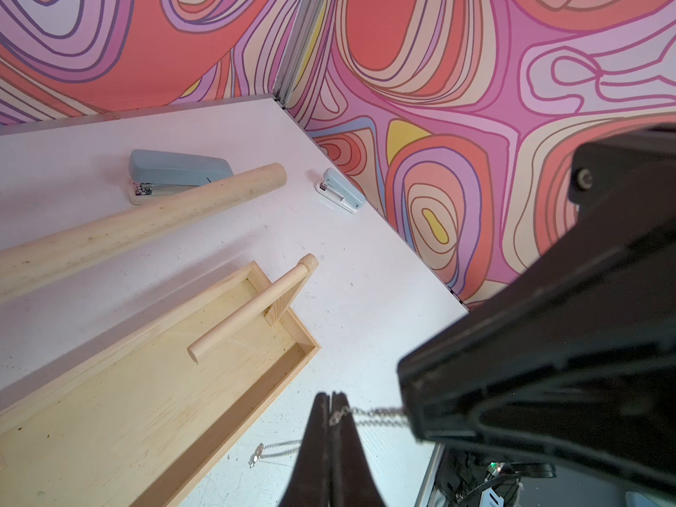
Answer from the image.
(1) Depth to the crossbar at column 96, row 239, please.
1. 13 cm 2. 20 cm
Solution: 1
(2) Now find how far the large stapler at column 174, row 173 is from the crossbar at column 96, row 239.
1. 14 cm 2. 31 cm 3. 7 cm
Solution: 2
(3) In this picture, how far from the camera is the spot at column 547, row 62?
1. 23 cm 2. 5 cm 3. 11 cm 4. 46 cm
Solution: 4
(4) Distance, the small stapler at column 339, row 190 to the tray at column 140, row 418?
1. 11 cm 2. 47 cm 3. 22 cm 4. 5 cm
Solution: 2
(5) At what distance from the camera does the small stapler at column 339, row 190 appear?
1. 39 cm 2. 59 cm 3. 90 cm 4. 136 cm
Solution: 2
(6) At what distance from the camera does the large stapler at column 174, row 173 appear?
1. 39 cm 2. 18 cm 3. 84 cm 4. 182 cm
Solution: 1
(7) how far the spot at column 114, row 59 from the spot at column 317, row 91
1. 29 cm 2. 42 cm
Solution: 2
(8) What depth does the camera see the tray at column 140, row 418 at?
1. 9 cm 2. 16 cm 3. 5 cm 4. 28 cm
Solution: 4
